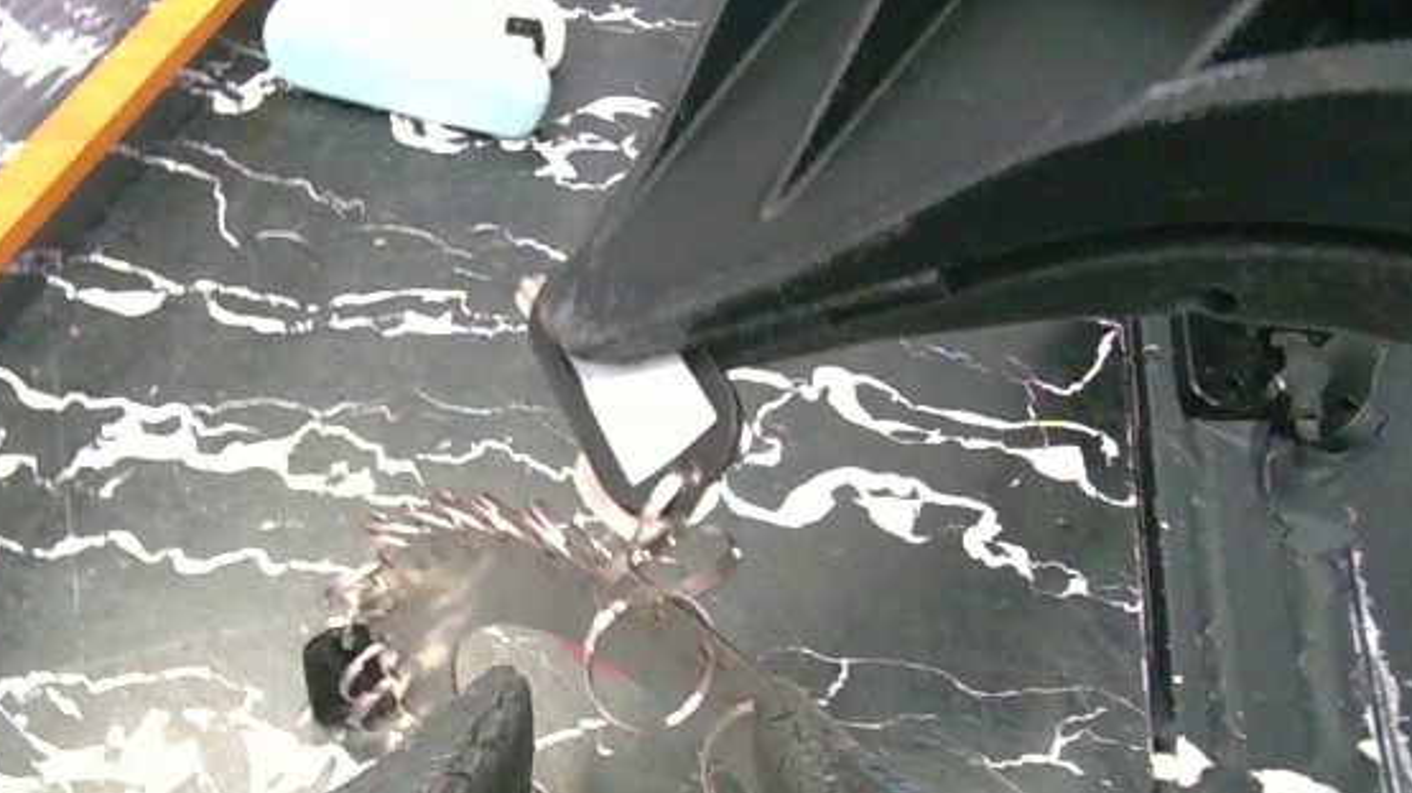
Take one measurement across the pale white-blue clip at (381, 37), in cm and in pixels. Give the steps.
Actual span ≈ 10.4 cm
Edge pixels: (268, 15), (551, 72)
Span in the image = √((551 - 268)² + (72 - 15)²) = 289 px
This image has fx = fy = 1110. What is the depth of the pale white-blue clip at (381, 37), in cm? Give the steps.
Distance from the camera = focal length × actual span / span in the image = 1110 × 10.4 / 289 = 39.9 cm
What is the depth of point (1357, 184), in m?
0.096
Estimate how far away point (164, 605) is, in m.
0.313
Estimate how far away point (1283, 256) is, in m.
0.112
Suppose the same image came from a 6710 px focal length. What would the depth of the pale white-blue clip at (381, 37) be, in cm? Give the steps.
Distance from the camera = focal length × actual span / span in the image = 6710 × 10.4 / 289 = 241.5 cm
